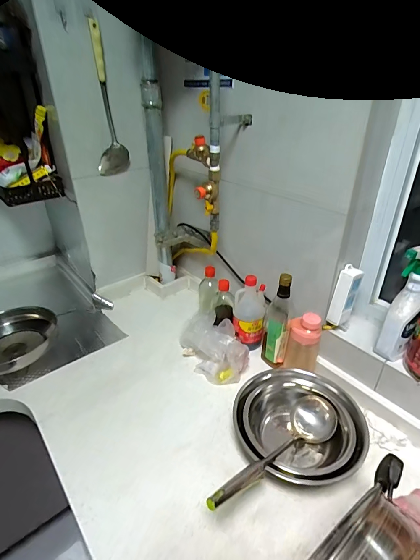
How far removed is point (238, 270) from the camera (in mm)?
992

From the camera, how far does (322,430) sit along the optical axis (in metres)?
0.67

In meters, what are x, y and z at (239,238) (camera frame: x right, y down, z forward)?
(0.087, -0.122, 0.965)

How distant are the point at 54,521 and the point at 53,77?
4.642 feet

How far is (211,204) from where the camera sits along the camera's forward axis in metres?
0.79

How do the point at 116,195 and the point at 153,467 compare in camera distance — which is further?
the point at 116,195

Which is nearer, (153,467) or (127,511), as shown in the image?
(127,511)

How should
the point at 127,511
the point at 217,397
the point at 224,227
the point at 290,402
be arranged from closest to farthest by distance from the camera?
the point at 127,511, the point at 290,402, the point at 217,397, the point at 224,227

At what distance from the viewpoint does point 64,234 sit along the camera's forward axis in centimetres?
115.8

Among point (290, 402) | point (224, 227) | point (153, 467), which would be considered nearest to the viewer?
point (153, 467)

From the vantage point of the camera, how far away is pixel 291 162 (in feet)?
2.46

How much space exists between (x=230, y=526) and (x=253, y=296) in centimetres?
47.1

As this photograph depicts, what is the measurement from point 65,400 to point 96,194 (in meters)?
0.57

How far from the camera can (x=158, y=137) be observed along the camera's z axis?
0.93 m

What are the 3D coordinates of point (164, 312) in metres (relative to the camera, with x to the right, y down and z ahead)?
(-0.144, 0.104, 1.037)

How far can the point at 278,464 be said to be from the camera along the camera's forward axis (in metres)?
0.65

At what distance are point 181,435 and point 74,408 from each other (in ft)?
0.85

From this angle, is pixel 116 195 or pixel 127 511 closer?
pixel 127 511

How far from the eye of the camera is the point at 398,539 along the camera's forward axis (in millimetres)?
338

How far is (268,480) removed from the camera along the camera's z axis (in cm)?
59.9

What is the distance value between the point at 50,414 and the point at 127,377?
178 mm

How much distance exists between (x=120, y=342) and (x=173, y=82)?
75.6cm

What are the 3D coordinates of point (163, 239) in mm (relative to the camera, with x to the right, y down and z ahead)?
(-148, -129, 1034)
